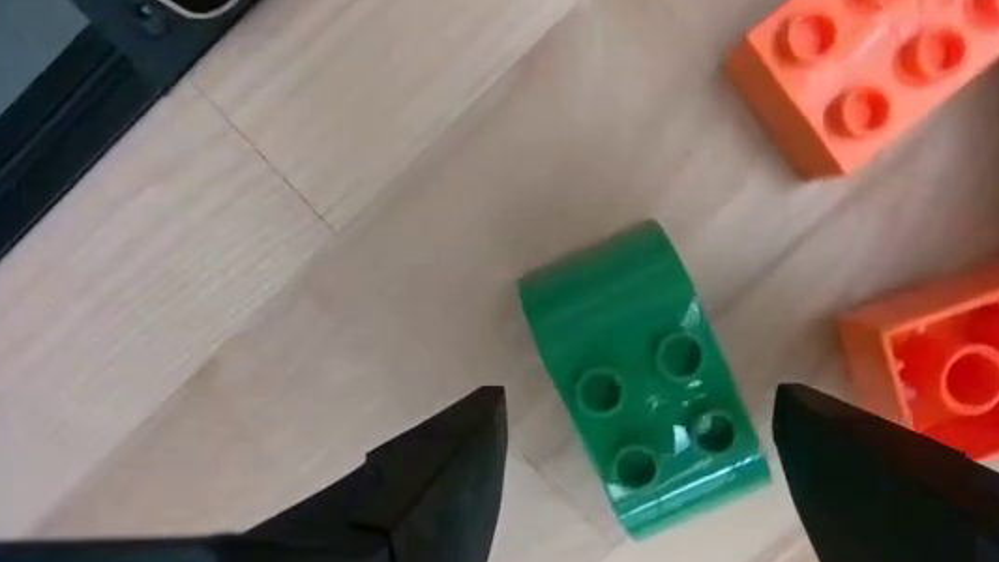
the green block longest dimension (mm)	54
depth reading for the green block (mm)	109
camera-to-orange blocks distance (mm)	108
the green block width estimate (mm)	29
